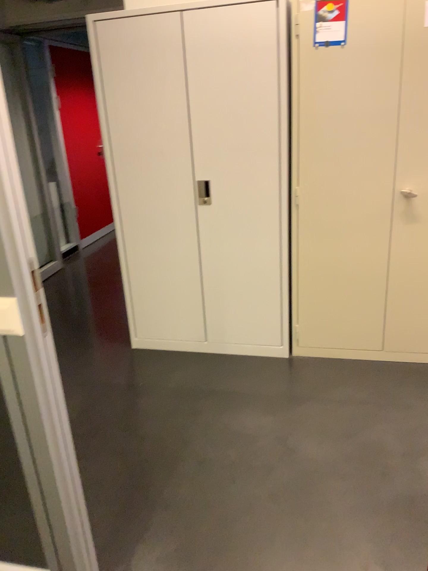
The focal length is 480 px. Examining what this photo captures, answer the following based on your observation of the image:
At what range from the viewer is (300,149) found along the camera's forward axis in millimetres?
2422

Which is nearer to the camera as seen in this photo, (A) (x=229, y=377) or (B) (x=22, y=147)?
(A) (x=229, y=377)

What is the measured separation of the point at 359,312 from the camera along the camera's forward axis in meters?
2.66

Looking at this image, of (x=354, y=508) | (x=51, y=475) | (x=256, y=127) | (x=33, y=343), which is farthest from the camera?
(x=256, y=127)

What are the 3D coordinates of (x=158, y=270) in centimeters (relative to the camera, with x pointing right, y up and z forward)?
(-32, 6, 282)

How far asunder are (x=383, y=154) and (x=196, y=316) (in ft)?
4.48

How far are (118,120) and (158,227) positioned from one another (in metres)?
0.61

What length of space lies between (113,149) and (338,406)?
1.80 meters

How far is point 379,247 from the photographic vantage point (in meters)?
2.51

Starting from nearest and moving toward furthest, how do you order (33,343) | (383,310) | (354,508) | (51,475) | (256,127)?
(33,343), (51,475), (354,508), (256,127), (383,310)

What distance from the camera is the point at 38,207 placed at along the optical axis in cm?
436

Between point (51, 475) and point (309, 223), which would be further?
point (309, 223)

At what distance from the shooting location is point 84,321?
3461 mm

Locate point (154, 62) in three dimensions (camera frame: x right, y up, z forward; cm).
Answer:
(-30, 110, 242)

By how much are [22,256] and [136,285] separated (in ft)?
6.08

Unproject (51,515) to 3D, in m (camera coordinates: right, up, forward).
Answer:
(-0.48, -0.70, 1.41)

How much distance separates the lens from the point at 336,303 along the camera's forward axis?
8.76 feet

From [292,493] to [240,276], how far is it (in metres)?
1.23

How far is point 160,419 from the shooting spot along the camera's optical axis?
2.32m

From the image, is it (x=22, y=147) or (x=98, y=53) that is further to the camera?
(x=22, y=147)

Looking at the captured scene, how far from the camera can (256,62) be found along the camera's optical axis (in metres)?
2.32

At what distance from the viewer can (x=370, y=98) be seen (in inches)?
89.4

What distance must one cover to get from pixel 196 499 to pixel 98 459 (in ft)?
1.62
